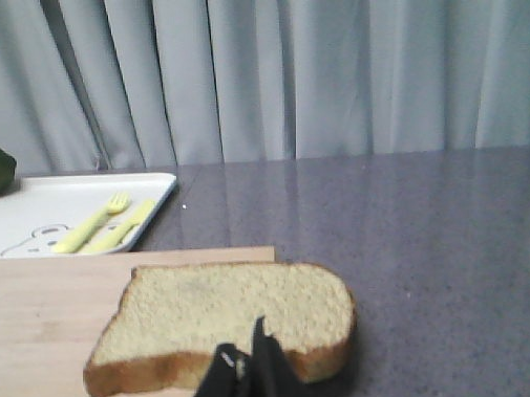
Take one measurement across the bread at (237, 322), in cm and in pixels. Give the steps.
Physical size: about 14.0 cm
Edges: (103, 333), (355, 314)
Size in the image = sqrt((355 - 103)^2 + (333 - 314)^2) = 253 px
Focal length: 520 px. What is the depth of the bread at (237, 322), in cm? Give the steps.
Depth = focal length * physical size / size in the image = 520 * 14.0 / 253 = 28.8 cm
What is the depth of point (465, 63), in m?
0.688
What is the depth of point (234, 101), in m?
0.735
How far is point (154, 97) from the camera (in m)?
0.744
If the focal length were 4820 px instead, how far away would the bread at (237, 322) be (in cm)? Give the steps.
Depth = focal length * physical size / size in the image = 4820 * 14.0 / 253 = 266.7 cm
